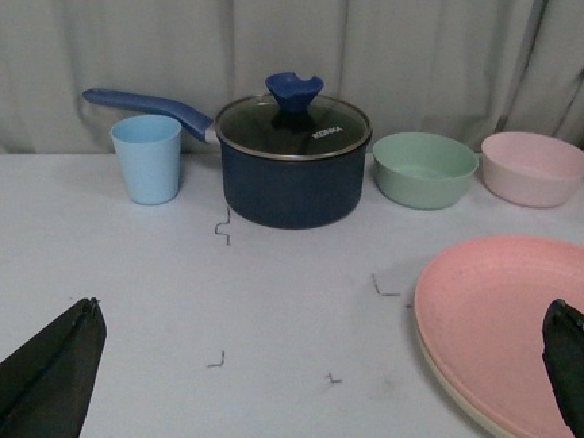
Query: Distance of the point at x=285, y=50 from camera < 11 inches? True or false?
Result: false
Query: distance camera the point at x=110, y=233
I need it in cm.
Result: 56.3 centimetres
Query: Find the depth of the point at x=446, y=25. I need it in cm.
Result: 61.2 centimetres
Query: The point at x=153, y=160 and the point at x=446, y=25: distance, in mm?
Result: 364 millimetres
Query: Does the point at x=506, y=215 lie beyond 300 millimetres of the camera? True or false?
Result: true
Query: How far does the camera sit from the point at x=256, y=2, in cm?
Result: 58.3 centimetres
